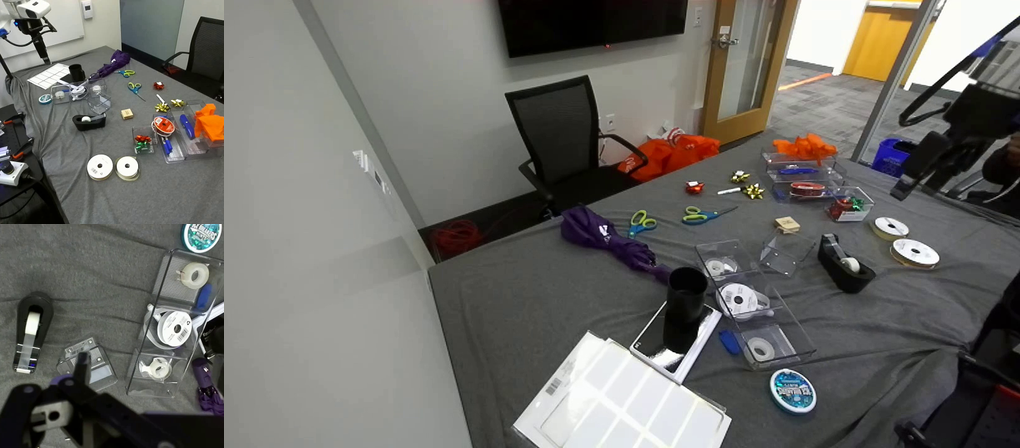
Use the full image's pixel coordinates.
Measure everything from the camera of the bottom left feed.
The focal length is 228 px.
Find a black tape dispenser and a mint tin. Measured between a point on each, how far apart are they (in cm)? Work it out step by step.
Black tape dispenser: at (33, 332), depth ≈ 43.4 cm
Mint tin: at (201, 236), depth ≈ 45.6 cm
Difference across the image ≈ 37.9 cm
Depth difference = 45.6 − 43.4 = 2.2 cm
Distance = √(difference across the image² + depth difference²) = √(37.9² + 2.2²) = 38.0 cm
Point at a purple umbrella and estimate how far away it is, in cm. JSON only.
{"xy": [211, 392], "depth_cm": 61.9}
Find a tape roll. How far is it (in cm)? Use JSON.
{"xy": [194, 275], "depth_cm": 50.7}
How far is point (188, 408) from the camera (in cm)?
67.9
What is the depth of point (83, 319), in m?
0.507
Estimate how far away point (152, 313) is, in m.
0.503
